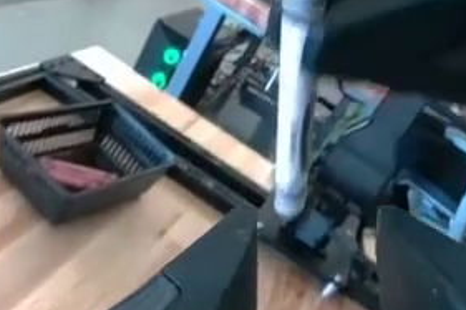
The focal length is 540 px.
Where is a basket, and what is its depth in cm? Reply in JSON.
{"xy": [88, 135], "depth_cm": 59.8}
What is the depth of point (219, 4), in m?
1.765
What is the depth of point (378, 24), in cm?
11.6
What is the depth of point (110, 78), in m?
0.760
